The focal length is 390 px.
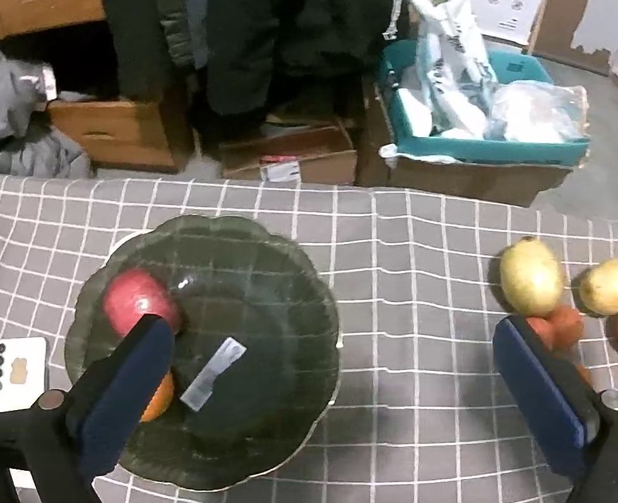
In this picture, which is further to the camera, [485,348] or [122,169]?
[122,169]

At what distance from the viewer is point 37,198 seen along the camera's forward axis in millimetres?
398

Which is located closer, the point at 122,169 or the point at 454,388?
the point at 454,388

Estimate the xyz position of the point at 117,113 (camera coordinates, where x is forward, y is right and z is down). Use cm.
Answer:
(74.9, -43.2, -29.3)

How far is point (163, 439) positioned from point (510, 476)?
11.63 inches

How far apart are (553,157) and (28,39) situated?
1174 mm

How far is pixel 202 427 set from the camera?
0.299 meters

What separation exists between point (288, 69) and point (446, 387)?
0.569 meters

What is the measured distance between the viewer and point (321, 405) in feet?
0.871

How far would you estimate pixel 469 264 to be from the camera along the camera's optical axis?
37.9cm

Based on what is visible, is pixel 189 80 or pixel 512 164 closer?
pixel 512 164

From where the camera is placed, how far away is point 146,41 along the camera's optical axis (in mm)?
514

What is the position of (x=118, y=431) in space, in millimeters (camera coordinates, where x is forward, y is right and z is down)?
(76, -45, 43)

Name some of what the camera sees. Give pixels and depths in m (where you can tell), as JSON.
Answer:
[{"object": "white label", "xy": [213, 373], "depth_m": 0.327}, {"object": "dark green plate", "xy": [271, 447], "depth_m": 0.263}, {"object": "checked tablecloth", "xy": [396, 232], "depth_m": 0.382}, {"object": "orange", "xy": [160, 402]}, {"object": "white phone", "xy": [17, 373], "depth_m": 0.298}, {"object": "red apple", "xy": [131, 298], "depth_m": 0.296}]

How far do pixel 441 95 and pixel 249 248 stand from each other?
1.329 feet

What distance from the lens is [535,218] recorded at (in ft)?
1.295

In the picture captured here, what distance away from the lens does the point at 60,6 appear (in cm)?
52.1

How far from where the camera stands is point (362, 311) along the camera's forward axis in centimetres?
33.9
